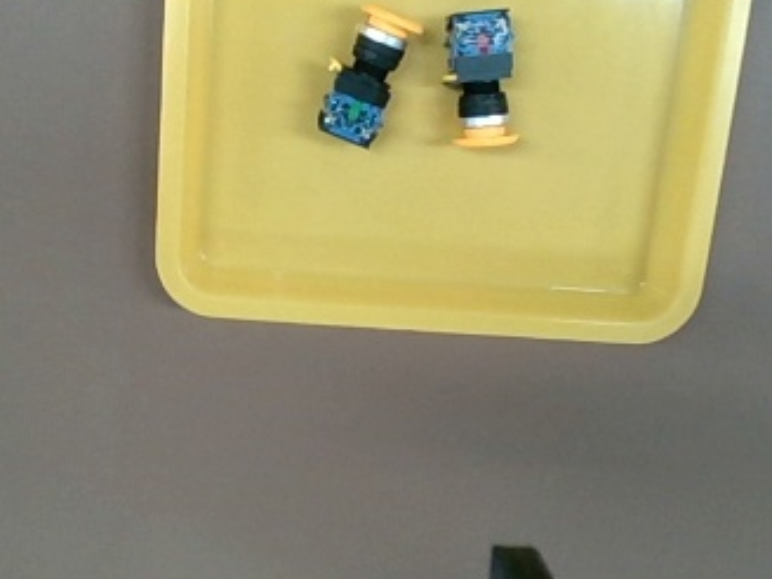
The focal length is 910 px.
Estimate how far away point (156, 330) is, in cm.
58.5
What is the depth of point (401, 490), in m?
0.608
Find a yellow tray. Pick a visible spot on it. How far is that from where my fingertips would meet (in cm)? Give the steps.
Where the fingertips would meet: at (230, 566), depth ≈ 16.4 cm
Yellow tray: at (264, 231), depth ≈ 57.3 cm
Ahead = object depth − fingertip depth = 57.3 − 16.4 = 40.9 cm
Right of the fingertips ≈ -0.6 cm
Down from the fingertips ≈ -6.1 cm
Total distance = √(ahead² + right² + down²) = √(40.9² + (-0.6)² + (-6.1)²) = 41.4 cm
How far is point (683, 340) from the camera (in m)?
0.585
